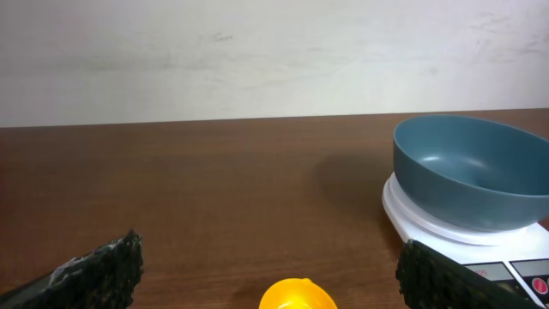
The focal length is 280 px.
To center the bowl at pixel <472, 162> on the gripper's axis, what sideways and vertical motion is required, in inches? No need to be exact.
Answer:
Right: 10 in and down: 4 in.
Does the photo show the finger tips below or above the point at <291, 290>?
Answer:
Above.
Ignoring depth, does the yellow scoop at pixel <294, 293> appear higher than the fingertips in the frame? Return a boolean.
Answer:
False.
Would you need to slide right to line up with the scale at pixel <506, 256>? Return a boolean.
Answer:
True
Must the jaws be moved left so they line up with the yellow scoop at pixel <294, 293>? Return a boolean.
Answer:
False
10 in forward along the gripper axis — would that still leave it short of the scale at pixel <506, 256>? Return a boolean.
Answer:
False
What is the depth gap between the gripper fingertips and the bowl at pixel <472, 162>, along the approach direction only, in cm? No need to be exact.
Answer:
25 cm.
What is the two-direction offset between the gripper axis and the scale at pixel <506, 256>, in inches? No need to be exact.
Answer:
Right: 9 in and down: 5 in.
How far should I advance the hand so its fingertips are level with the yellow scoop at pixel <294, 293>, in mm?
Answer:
86 mm.
